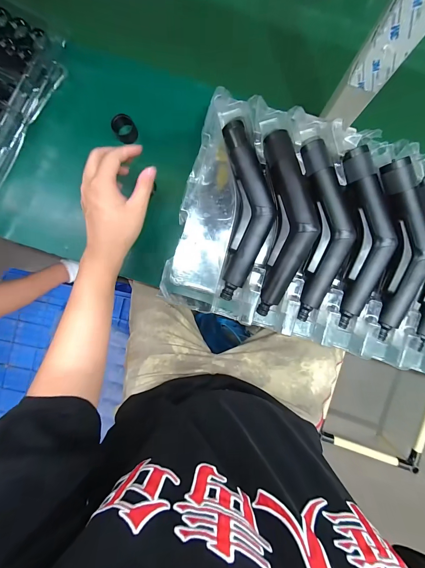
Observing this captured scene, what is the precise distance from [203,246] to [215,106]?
6.87 inches

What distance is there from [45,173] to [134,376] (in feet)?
1.337

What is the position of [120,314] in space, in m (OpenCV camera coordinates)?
(-0.278, 0.089, 0.805)

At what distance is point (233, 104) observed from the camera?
33.3cm

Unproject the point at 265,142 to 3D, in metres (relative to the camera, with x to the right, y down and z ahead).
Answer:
(0.067, -0.177, 0.315)

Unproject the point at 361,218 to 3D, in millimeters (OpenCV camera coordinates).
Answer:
(189, -84, 321)

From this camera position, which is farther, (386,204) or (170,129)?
(170,129)

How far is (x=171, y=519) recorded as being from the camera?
214 millimetres

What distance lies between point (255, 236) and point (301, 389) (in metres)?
0.338

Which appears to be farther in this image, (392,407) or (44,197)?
(392,407)

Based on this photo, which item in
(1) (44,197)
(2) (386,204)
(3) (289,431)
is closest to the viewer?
(2) (386,204)

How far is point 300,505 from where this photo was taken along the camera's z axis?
0.815ft

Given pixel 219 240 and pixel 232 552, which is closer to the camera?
pixel 232 552

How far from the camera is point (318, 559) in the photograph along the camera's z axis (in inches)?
7.83

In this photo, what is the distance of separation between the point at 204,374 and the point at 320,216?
13.90 inches

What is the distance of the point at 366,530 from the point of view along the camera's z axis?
241 millimetres

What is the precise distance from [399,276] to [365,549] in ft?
0.899

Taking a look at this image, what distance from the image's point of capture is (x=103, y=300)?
32.1 centimetres

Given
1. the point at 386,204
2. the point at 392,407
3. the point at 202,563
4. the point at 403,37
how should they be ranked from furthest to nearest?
the point at 392,407 > the point at 386,204 > the point at 403,37 > the point at 202,563

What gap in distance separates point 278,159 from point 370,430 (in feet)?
4.229

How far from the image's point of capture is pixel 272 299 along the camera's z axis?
333mm

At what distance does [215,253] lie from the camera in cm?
33.0

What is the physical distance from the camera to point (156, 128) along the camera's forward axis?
0.430 metres
